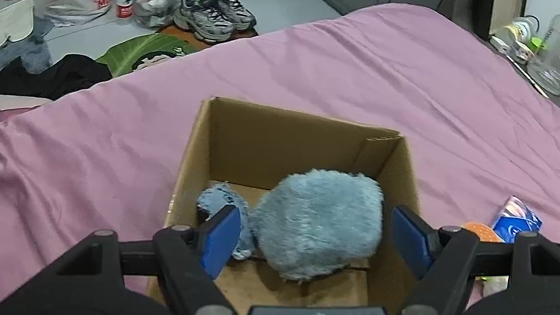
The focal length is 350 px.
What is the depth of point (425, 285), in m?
0.070
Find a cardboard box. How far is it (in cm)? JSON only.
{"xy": [248, 146], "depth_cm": 26.9}
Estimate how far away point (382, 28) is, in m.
0.560
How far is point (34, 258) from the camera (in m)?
0.198
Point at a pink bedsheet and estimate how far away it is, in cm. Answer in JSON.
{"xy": [88, 161], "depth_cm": 26.6}
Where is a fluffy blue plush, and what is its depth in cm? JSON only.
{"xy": [319, 221], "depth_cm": 20.4}
